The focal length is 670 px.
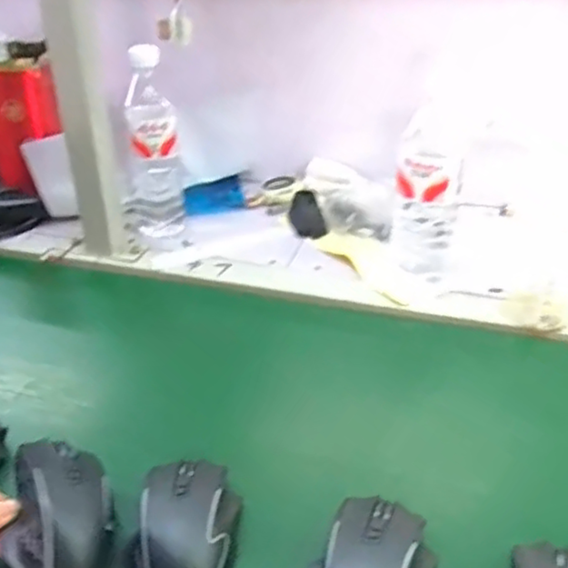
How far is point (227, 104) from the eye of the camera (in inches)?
35.49

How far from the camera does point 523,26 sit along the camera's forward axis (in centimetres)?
83.9

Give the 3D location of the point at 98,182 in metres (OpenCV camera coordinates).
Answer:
(-0.216, -0.119, 0.780)

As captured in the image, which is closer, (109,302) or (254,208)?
(109,302)

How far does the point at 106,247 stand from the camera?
2.674 feet

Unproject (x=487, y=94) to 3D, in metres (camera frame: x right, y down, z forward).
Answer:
(0.261, -0.242, 0.878)

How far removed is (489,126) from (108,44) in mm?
493

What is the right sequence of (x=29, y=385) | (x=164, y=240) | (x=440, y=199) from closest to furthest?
(x=29, y=385) → (x=440, y=199) → (x=164, y=240)

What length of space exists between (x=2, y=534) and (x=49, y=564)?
4.4 centimetres

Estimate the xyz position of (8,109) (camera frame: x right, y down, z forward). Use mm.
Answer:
(-348, -220, 843)

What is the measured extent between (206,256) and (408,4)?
15.83 inches

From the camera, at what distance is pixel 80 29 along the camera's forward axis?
2.224 feet

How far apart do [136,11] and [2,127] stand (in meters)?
0.252

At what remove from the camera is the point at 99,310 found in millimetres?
690

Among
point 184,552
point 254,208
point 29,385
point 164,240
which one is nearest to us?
point 184,552

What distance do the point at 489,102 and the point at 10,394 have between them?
675mm

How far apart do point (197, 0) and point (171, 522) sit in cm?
63.5

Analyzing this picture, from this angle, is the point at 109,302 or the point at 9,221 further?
the point at 9,221

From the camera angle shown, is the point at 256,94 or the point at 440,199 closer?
the point at 440,199

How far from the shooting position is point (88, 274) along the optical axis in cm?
76.0

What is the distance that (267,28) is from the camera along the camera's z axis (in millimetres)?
861

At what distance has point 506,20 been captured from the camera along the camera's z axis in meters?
0.840

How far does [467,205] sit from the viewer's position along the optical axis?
930mm
